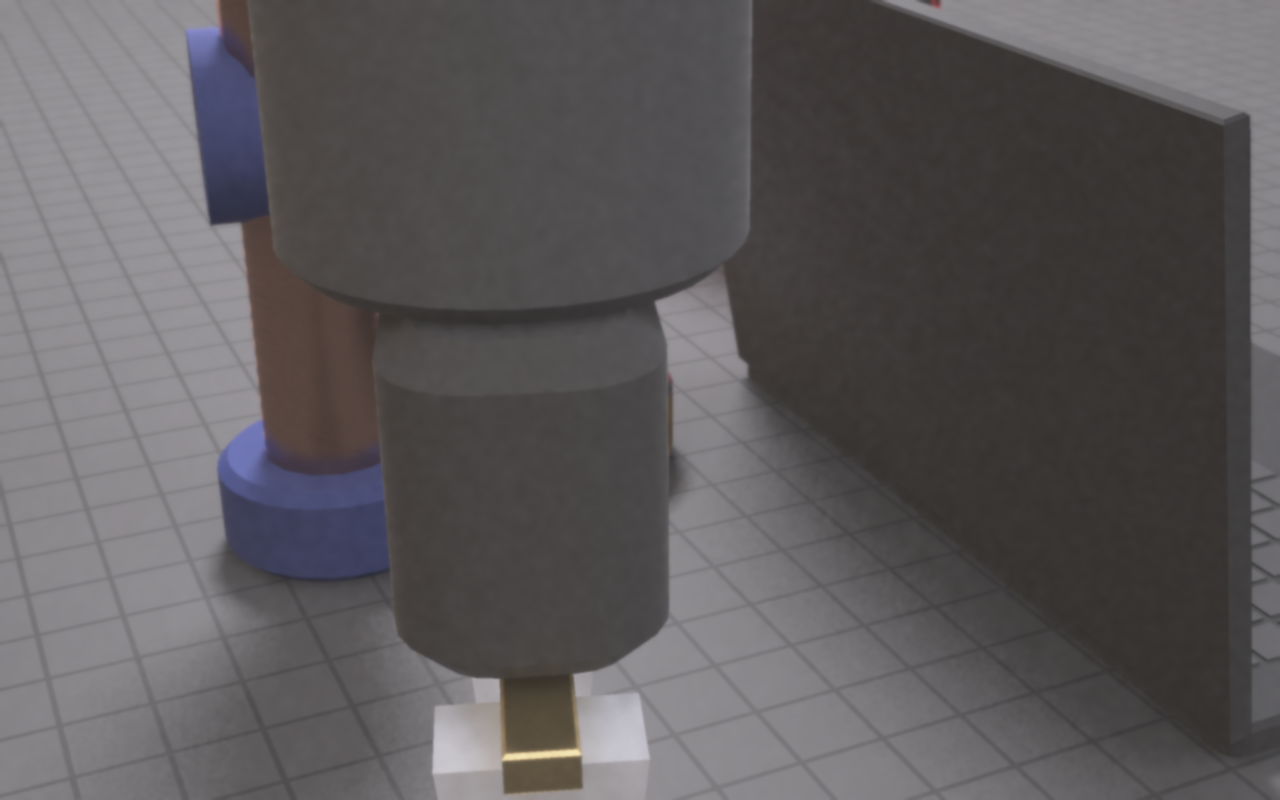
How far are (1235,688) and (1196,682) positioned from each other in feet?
0.051

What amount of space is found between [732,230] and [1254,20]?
1326 mm

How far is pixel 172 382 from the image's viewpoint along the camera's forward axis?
74.4 cm

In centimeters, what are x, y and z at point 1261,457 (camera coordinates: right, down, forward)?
(23.9, 2.2, 64.6)

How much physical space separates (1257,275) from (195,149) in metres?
0.645

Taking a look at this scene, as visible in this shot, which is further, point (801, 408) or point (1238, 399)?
point (801, 408)

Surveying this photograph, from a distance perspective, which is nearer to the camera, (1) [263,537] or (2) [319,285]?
(2) [319,285]

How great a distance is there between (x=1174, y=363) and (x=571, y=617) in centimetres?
28.2

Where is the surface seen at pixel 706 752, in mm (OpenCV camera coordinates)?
(20, 105, 498)

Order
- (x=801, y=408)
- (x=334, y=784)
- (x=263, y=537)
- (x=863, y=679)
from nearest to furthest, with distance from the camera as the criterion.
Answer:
(x=334, y=784), (x=863, y=679), (x=263, y=537), (x=801, y=408)

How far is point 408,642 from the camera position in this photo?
216mm

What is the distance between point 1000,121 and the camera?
0.483 metres

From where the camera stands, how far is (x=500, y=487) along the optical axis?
202 mm

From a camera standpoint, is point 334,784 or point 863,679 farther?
point 863,679

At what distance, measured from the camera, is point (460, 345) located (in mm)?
200

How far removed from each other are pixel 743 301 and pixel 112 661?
30.3 cm

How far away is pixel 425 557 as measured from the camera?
0.208 metres

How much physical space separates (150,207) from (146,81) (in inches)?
12.06

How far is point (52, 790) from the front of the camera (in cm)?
48.4

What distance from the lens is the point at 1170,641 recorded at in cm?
49.7

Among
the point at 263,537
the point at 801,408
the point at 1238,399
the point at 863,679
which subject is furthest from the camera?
the point at 801,408

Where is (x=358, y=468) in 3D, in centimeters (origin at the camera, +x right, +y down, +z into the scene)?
(-9.9, 2.4, 58.9)

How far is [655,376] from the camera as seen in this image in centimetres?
20.4
